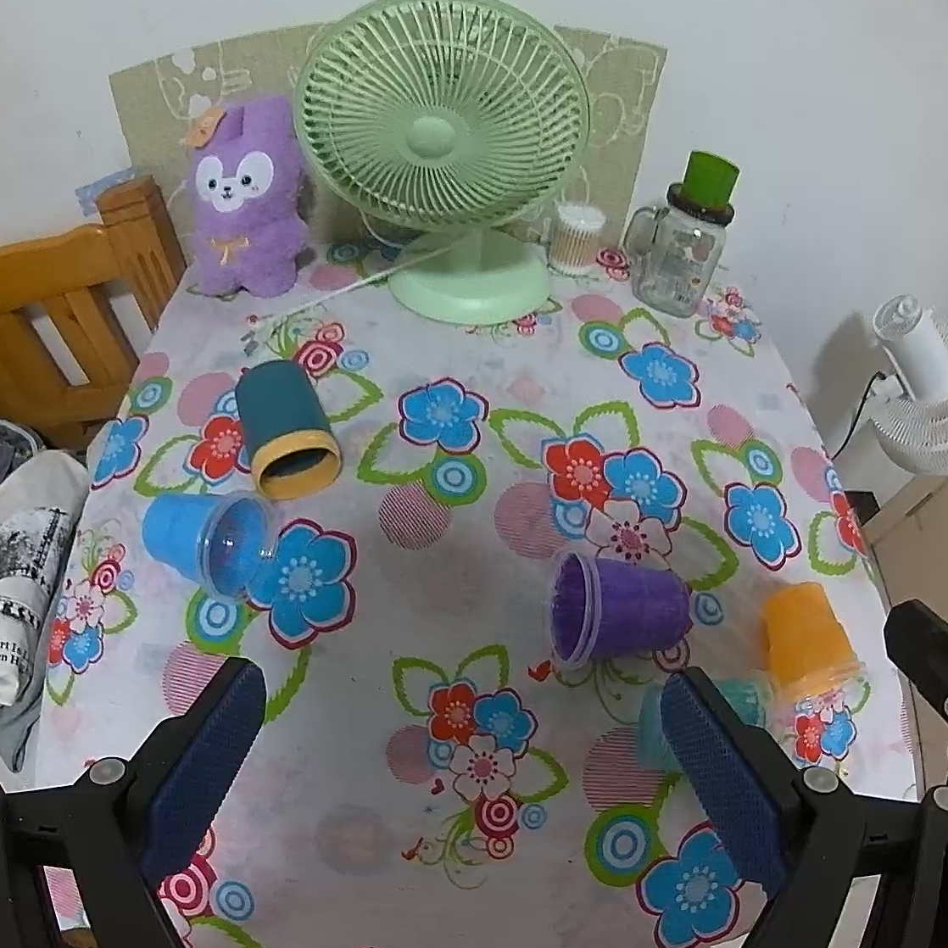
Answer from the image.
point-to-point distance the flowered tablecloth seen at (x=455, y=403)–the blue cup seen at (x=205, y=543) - 24.1 centimetres
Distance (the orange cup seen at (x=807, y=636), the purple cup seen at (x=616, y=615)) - 14.8 centimetres
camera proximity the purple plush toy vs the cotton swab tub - the purple plush toy
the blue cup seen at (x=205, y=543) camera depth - 29.7 centimetres
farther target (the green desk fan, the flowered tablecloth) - the flowered tablecloth
